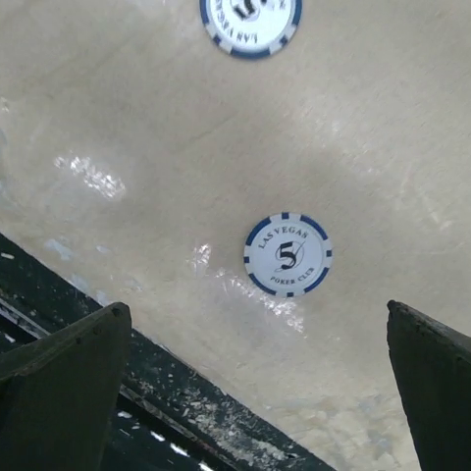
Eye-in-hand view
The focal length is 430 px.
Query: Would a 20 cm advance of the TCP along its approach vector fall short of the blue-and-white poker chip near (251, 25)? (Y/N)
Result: N
